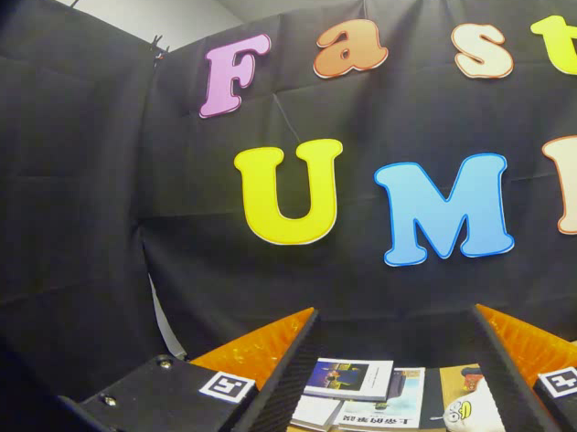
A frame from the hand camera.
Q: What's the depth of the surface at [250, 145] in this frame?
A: Approximately 93.3 centimeters.
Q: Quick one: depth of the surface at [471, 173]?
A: That's 65.0 centimeters.
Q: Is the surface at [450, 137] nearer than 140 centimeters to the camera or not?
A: yes
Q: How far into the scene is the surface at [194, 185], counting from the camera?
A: Roughly 101.9 centimeters from the viewpoint.
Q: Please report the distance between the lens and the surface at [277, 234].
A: It's roughly 89.4 centimeters from the lens.
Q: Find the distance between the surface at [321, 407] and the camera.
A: Roughly 52.2 centimeters from the viewpoint.
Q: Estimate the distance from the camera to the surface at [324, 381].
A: The surface at [324, 381] sits about 59.8 centimeters away.
